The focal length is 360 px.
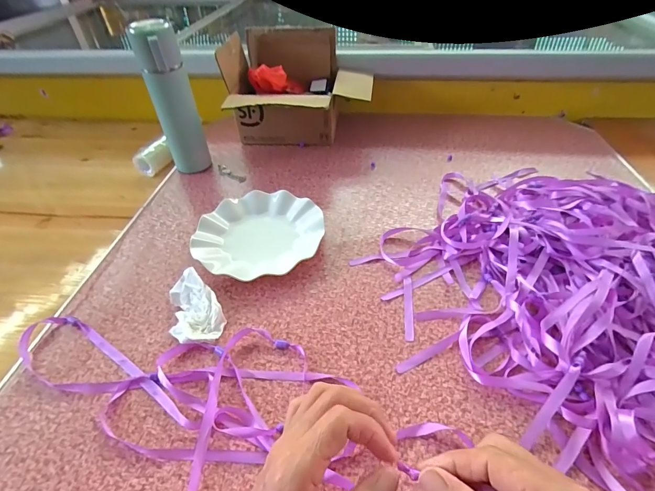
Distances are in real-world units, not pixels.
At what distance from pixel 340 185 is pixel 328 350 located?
12.56 inches

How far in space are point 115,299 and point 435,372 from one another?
0.398m

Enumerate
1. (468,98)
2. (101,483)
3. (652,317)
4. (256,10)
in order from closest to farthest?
1. (101,483)
2. (652,317)
3. (468,98)
4. (256,10)

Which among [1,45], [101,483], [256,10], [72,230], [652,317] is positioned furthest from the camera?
[256,10]

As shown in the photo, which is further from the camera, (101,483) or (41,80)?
(41,80)

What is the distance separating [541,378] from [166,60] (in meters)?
0.623

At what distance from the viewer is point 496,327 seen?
40.0 cm

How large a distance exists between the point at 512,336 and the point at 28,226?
0.750 meters

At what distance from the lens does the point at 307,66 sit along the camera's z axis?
2.433ft

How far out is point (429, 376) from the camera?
14.59 inches

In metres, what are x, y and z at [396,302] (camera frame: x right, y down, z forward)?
(0.086, 0.071, 0.440)

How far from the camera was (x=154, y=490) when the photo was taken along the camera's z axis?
306 mm

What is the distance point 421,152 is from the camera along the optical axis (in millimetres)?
700

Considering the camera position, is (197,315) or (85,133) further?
(85,133)

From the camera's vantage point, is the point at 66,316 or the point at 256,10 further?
the point at 256,10

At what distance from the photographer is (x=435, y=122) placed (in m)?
0.794

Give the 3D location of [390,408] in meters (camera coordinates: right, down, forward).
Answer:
(0.062, 0.160, 0.349)

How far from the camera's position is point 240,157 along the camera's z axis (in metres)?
0.706

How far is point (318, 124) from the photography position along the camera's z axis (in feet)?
2.255

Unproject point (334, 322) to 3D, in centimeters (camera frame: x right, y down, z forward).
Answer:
(0.8, 9.1, 42.3)

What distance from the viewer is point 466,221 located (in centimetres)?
50.0

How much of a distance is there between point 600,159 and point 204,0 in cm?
190.9

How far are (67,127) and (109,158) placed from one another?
0.274m
